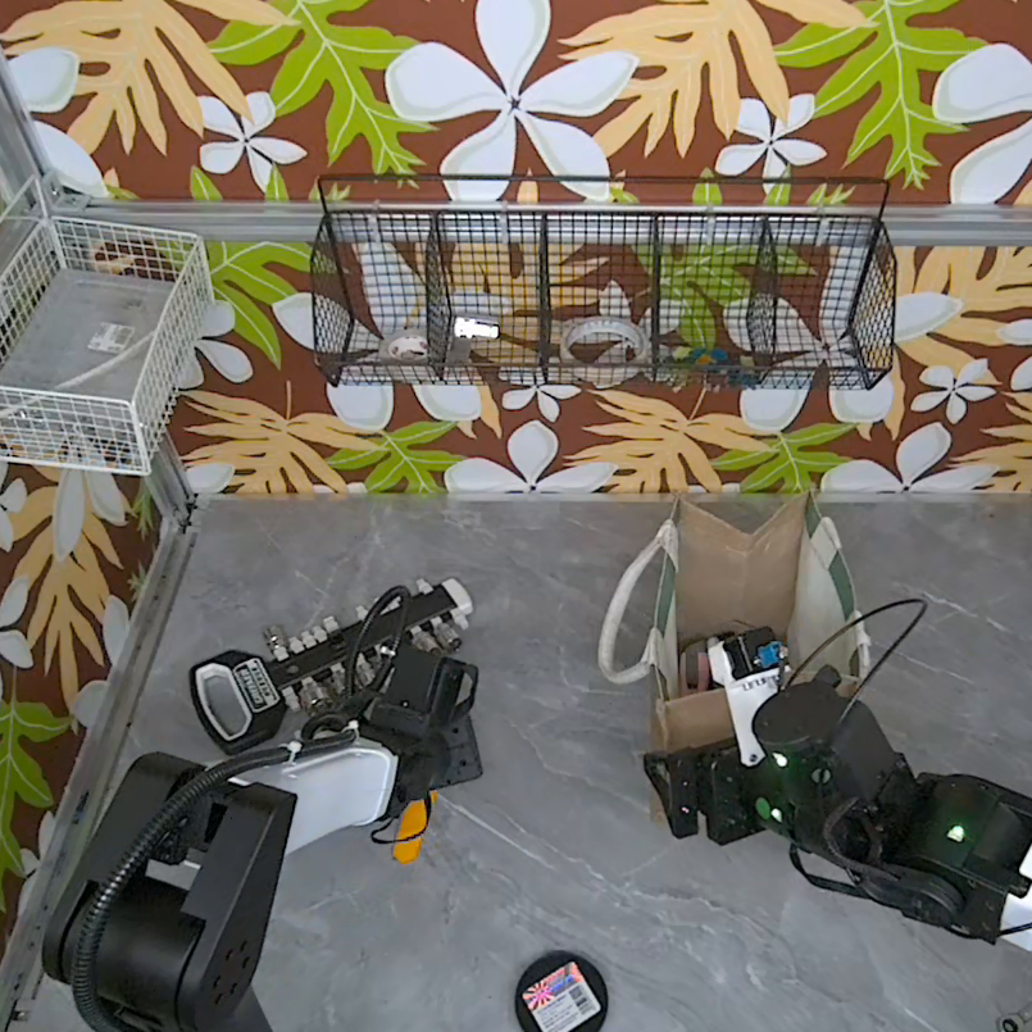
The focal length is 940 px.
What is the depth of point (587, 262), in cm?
96.8
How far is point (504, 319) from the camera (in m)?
1.011
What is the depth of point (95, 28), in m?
0.820
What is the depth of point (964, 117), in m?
0.881
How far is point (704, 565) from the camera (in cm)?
92.5
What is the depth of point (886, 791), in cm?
56.2
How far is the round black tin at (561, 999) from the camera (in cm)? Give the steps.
Edges: (514, 999), (608, 999)
Physical size ≈ 8.2 cm
Size in the image = 608 − 514 = 94 px
Depth = focal length × physical size / size in the image = 940 × 8.2 / 94 = 82.0 cm
